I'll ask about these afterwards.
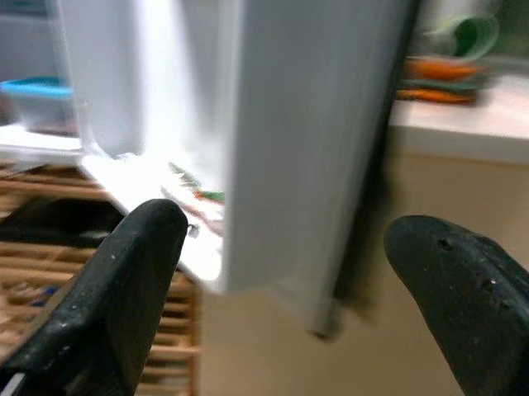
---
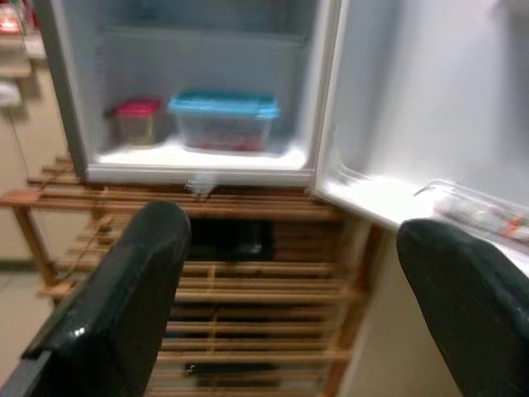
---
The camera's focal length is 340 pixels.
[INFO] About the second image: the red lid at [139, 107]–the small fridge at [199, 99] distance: 10 cm
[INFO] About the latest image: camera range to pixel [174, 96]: 64 cm
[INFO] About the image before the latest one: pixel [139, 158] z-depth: 43 cm
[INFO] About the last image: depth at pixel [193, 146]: 59 cm
